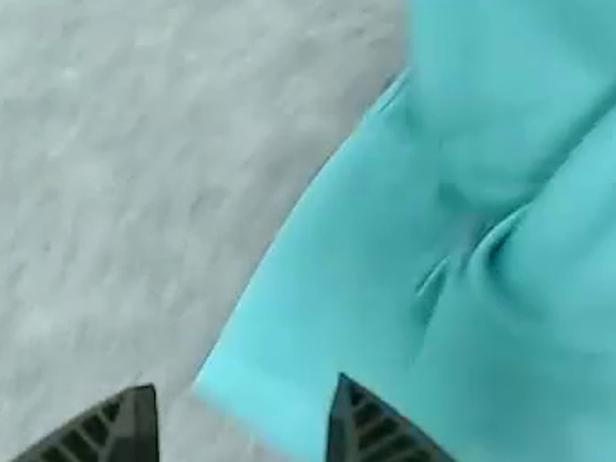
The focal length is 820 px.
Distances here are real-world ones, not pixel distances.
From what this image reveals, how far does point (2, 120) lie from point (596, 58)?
20.5 centimetres

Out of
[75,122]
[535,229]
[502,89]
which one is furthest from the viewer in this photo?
[75,122]

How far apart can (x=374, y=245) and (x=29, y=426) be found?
133mm

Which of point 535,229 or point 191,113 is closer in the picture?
point 535,229

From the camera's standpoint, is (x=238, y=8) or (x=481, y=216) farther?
(x=238, y=8)

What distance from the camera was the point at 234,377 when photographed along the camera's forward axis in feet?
0.884

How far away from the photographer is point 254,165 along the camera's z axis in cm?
29.6

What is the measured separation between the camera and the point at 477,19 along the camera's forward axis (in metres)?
0.277

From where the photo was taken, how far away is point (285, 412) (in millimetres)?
266

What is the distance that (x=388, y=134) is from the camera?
290 mm

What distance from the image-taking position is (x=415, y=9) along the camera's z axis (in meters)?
0.288

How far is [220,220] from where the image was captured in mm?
291

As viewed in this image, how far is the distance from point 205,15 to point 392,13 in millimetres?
70

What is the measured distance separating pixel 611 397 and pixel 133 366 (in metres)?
0.149

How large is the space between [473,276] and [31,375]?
0.496 ft

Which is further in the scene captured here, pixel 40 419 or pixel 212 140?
pixel 212 140

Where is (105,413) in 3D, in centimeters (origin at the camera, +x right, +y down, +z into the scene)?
(-3.0, 2.8, 12.0)

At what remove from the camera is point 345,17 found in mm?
313

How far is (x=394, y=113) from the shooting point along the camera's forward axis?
0.291m

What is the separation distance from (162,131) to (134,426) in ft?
0.653

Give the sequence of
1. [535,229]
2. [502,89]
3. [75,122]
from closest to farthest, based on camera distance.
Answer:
[535,229] → [502,89] → [75,122]

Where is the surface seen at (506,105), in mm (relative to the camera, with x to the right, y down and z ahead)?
(62, -39, 273)

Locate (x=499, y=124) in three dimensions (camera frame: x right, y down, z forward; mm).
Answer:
(60, -34, 274)
